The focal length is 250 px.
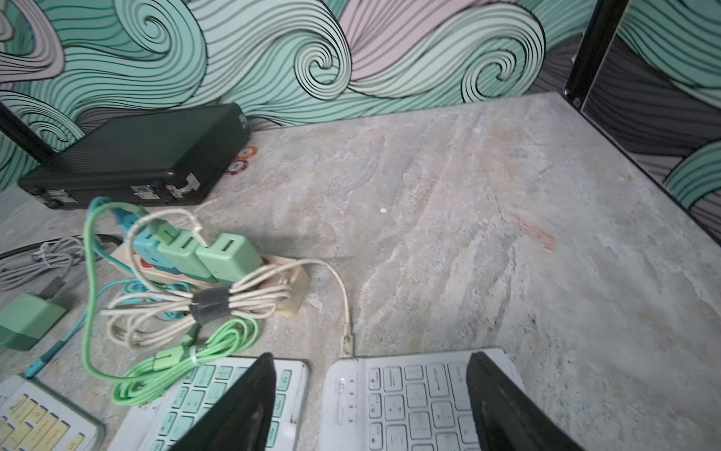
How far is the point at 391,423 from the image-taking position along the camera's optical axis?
0.187m

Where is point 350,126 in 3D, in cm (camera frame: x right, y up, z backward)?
(-3.3, 18.0, -50.5)

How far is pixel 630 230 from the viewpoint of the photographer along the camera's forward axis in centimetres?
27.3

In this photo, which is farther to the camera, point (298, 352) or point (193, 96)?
point (193, 96)

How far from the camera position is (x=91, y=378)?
0.241 metres

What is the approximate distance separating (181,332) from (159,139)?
32.8cm

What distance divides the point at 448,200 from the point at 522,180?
0.105m

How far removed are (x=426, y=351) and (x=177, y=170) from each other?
1.279 ft

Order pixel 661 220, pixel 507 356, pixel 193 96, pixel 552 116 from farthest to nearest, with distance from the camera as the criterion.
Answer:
pixel 193 96 > pixel 552 116 > pixel 661 220 > pixel 507 356

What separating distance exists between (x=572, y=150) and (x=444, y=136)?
18.6cm

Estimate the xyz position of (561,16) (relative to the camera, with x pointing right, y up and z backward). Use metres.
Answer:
(0.333, 0.328, -0.431)

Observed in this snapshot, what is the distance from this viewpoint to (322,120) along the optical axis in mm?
569

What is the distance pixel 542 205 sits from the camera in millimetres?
312

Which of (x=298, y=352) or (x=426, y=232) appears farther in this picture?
(x=426, y=232)

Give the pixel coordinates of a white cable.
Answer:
[347, 343]

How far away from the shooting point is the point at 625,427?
172 millimetres

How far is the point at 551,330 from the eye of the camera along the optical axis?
21.8 centimetres

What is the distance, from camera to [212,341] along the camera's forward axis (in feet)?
0.750
